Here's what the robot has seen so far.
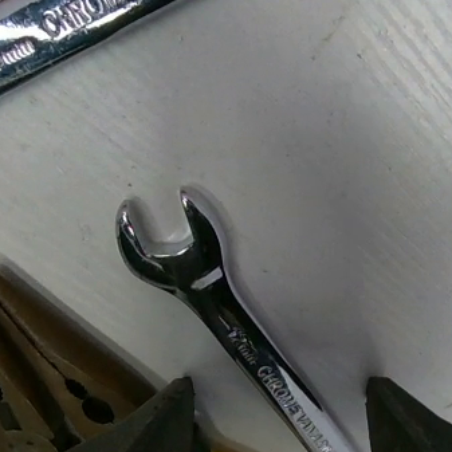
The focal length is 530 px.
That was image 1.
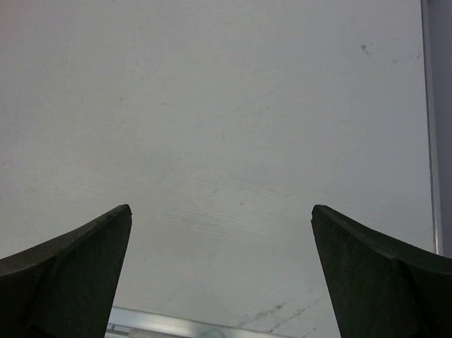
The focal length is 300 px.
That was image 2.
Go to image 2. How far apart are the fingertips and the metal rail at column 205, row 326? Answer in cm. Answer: Around 26.1 cm to the metal rail at column 205, row 326.
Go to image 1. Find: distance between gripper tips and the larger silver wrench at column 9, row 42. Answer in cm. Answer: It measures 10.2 cm.
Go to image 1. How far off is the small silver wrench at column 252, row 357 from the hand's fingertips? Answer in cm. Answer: Approximately 1.5 cm.
